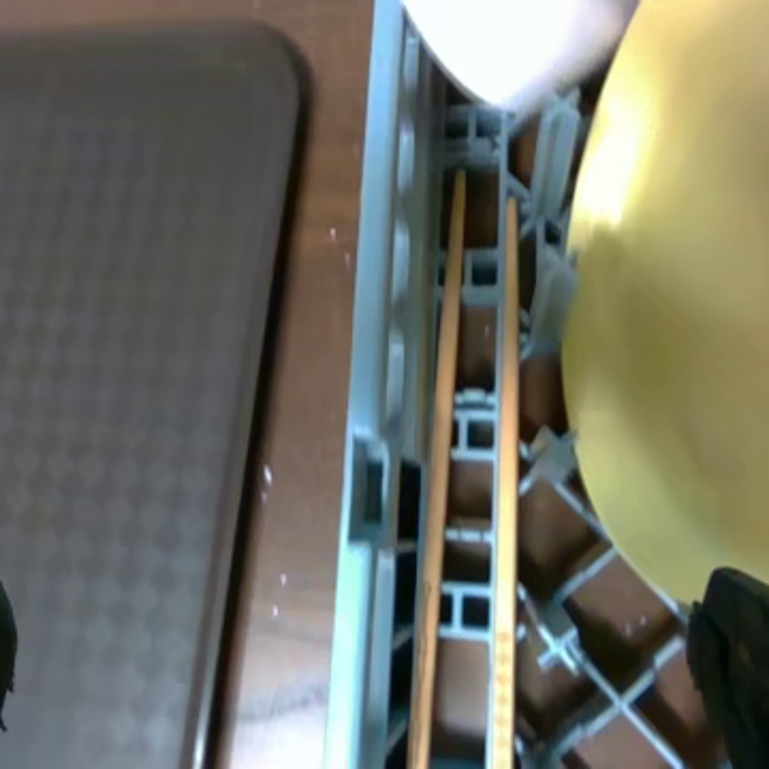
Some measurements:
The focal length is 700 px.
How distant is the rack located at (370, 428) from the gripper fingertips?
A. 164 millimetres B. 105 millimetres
B.
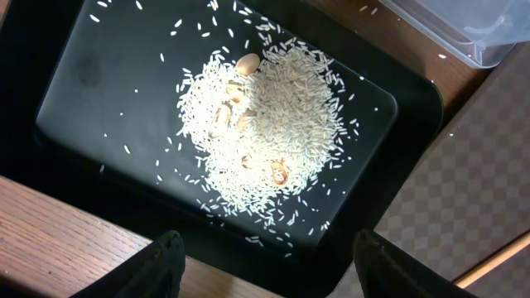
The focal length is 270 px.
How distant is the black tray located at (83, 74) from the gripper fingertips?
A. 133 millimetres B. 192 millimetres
B.
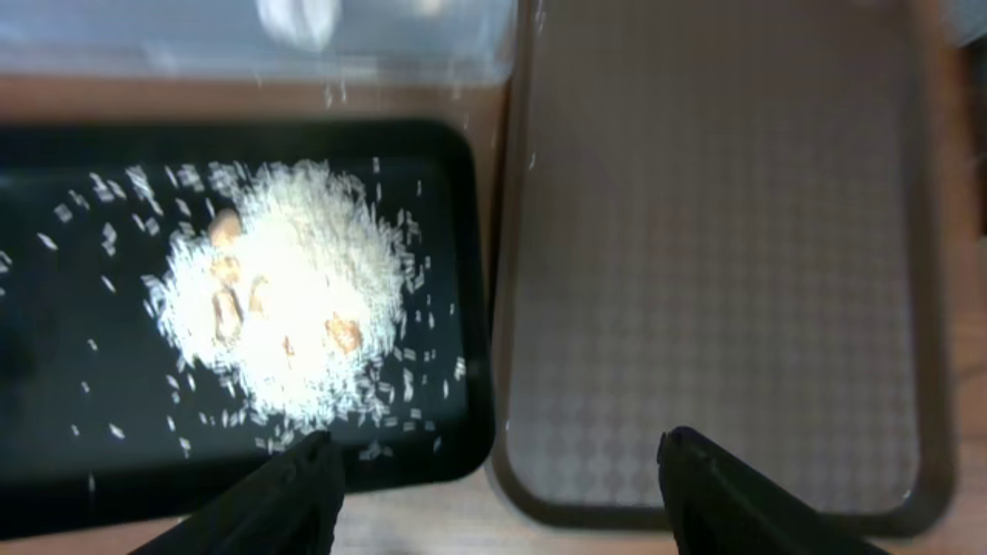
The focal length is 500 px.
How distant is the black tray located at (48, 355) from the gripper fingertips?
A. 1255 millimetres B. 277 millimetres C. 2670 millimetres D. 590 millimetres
B.
